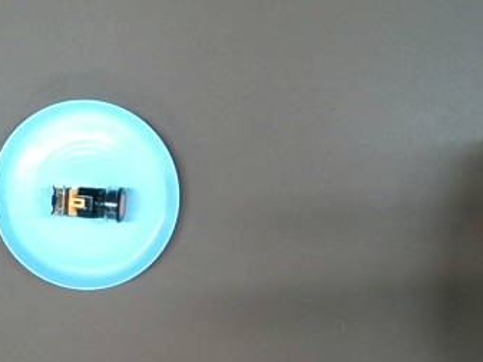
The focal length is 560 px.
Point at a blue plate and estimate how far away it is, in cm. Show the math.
Position in the image: (85, 247)
Edges: (85, 101), (85, 289)
Size in the image = 289 − 101 = 188 px
Physical size ≈ 18.5 cm
Distance from the camera = focal length × physical size / size in the image = 560 × 18.5 / 188 = 55.1 cm
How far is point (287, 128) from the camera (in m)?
0.551
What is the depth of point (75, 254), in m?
0.567
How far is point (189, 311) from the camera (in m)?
0.581
